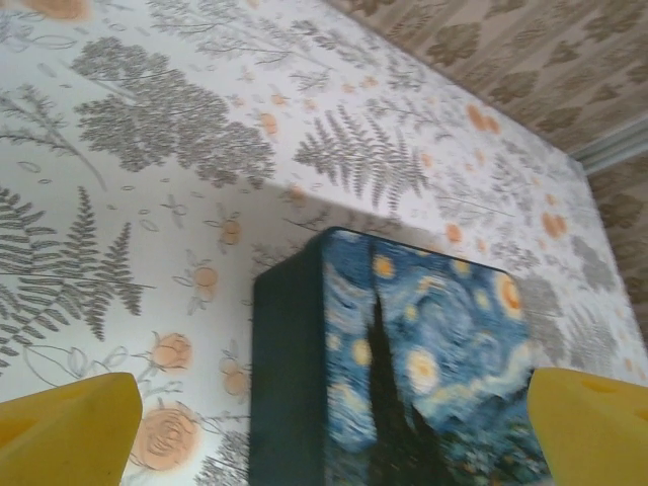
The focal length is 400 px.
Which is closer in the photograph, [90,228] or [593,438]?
[593,438]

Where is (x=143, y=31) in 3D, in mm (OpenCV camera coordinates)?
(-120, -138, 255)

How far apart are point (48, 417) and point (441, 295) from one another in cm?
19.2

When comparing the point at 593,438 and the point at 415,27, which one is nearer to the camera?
the point at 593,438

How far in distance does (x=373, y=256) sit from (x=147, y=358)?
0.12 metres

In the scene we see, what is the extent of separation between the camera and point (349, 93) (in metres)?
0.37

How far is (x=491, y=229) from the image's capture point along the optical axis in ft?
1.44

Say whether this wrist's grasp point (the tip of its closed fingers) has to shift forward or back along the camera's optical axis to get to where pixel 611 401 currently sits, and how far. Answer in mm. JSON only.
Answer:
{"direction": "back", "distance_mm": 22}

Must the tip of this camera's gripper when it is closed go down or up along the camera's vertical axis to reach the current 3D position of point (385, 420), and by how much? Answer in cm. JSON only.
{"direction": "down", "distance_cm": 4.3}

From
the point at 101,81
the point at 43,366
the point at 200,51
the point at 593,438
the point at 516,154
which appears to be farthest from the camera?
the point at 516,154

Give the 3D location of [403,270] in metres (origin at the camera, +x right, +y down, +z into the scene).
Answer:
(0.041, 0.015, 0.211)

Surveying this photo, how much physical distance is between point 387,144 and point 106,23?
9.39 inches

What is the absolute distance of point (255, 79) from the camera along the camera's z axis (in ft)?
0.98

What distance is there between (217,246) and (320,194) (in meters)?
0.10

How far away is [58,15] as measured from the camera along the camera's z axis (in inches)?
8.81

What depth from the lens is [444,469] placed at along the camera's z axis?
183 millimetres

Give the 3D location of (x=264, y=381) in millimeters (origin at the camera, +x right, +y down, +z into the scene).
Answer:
(-33, 72, 205)

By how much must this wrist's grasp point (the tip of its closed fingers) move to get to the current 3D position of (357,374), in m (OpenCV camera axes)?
(0.011, 0.022, 0.078)

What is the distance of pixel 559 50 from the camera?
52.2 centimetres

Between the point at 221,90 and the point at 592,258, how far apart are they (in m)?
0.59

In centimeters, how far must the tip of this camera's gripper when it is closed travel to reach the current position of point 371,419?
8.6

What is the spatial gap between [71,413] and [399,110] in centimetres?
39.6

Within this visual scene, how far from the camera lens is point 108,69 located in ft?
0.76

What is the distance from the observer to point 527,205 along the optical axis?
0.52 metres

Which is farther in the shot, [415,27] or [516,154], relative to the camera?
[516,154]

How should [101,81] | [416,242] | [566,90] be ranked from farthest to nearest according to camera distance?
[566,90], [416,242], [101,81]

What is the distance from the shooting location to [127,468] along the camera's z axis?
0.17 metres
